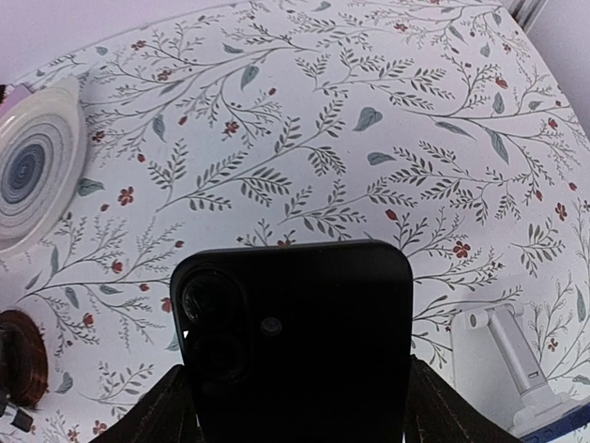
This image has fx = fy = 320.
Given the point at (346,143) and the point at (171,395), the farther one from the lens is the point at (346,143).
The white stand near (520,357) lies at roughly 0.16 m from the camera.
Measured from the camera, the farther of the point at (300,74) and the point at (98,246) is the point at (300,74).
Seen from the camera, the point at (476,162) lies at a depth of 0.25 m.
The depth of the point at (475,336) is 0.20 m.
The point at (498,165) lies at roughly 0.25 m from the camera.
